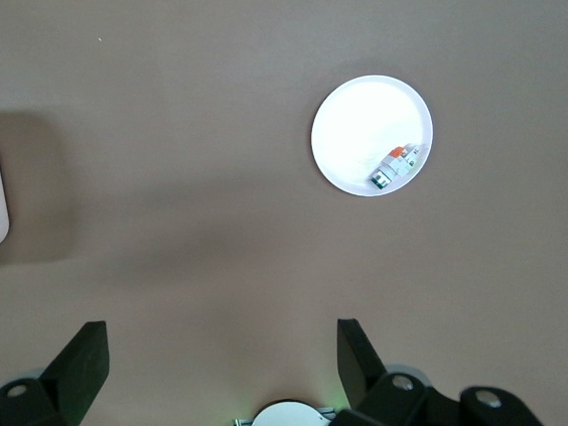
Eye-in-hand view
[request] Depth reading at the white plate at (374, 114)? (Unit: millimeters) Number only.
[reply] 603
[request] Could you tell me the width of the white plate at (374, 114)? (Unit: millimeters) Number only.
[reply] 187
